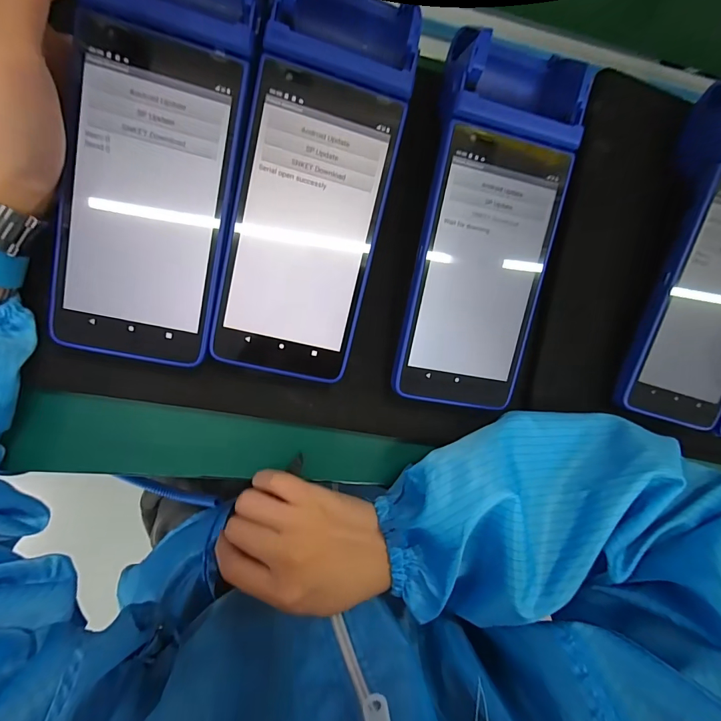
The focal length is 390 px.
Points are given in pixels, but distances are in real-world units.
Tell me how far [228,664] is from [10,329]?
8.37 inches

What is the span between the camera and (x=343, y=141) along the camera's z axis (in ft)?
0.689

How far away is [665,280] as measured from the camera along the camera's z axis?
25.2 cm

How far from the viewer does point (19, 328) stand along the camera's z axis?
20.3 cm

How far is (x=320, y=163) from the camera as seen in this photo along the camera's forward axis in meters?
0.211

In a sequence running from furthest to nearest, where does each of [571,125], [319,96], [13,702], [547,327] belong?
1. [547,327]
2. [571,125]
3. [319,96]
4. [13,702]

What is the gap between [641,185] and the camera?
267 mm

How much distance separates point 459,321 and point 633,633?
20.6 centimetres

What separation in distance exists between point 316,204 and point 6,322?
0.562 feet

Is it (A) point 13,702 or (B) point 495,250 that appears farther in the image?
(B) point 495,250

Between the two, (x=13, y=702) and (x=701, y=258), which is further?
(x=701, y=258)

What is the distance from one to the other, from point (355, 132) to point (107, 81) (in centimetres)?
12.3

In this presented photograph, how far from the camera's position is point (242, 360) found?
0.225 m

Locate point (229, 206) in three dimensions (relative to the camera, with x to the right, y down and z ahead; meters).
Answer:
(-0.070, -0.083, 0.207)

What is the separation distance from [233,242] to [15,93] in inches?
3.87

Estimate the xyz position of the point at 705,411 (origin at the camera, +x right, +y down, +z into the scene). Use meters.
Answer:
(0.250, 0.037, 0.280)

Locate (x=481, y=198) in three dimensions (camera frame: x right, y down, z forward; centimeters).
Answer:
(7.1, -9.5, 22.7)

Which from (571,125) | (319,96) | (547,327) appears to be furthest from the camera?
(547,327)

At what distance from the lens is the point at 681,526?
0.226 m

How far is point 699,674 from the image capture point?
0.190 metres

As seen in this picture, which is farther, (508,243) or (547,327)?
(547,327)

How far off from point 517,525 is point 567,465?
0.192 ft

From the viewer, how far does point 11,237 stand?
0.181m
